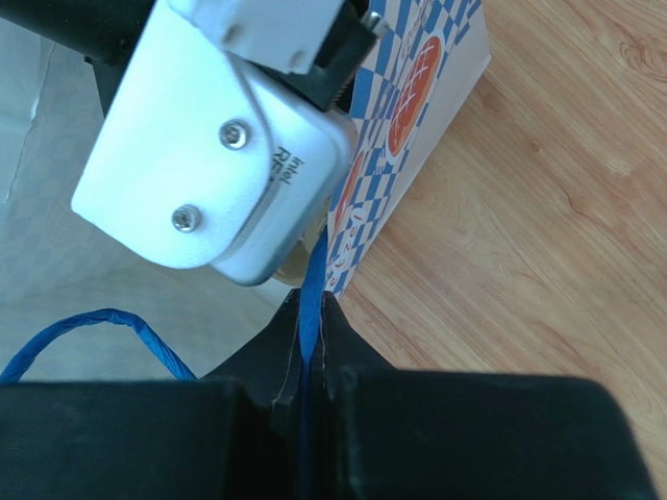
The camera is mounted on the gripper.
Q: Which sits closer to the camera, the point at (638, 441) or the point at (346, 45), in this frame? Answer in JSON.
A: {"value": "point at (346, 45)"}
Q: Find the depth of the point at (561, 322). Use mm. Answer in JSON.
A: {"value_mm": 394}
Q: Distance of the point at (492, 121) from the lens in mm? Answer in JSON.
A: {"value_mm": 384}
